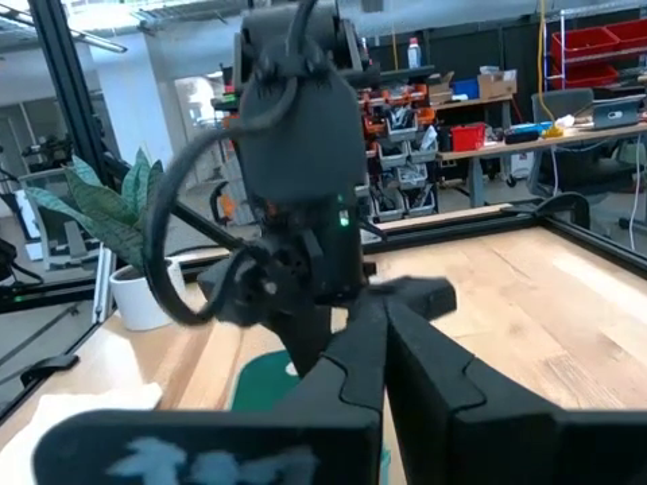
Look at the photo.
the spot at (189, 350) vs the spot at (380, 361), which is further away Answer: The spot at (189, 350)
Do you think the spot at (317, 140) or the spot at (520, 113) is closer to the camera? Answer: The spot at (317, 140)
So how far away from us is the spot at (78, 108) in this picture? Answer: About 25.9 inches
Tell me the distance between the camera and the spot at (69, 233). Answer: About 129.3 inches
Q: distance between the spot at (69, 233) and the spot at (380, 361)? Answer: About 146.3 inches
